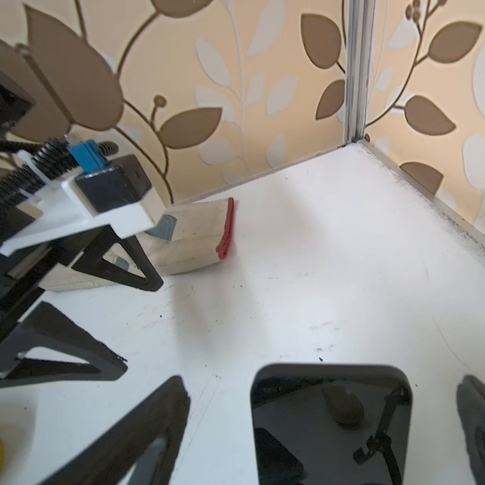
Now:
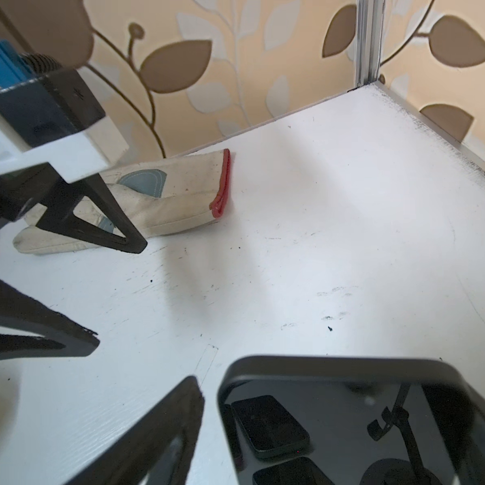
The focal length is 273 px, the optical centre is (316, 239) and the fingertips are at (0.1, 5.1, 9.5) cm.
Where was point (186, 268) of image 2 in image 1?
[193, 304]
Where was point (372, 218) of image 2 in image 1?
[358, 260]
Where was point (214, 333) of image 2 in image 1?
[218, 363]
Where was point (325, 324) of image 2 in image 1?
[316, 355]
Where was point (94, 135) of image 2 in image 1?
[145, 203]
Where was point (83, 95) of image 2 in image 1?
[139, 175]
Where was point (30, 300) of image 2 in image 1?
[82, 331]
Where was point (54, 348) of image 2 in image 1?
[91, 372]
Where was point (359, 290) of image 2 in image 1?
[346, 325]
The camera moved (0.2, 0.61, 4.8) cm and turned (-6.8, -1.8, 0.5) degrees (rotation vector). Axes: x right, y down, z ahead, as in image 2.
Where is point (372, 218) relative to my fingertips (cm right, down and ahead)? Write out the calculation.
In image 1: (358, 260)
Lens distortion: small, but non-square pixels can throw off triangulation
Estimated depth ≈ 32.3 cm
Right of the camera ≈ 6.6 cm
Down from the camera ≈ -2.3 cm
Offset = (right, down, depth) − fingertips = (6.6, -2.3, 32.3) − (0.1, 5.1, 9.5) = (6.5, -7.4, 22.8) cm
Between the fingers? no
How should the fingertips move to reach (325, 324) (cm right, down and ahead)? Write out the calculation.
In image 1: (316, 355)
Lens distortion: small
Corrected for the turn = (316, 355) rotated by (6.8, 1.8, -0.5) degrees = (325, 318)
Parallax in y = 318 − 324 = -6 px, too small to triangulate
Estimated depth ≈ 26.0 cm
Right of the camera ≈ 0.8 cm
Down from the camera ≈ 7.6 cm
Offset = (right, down, depth) − fingertips = (0.8, 7.6, 26.0) − (0.1, 5.1, 9.5) = (0.7, 2.5, 16.5) cm
Between the fingers? no
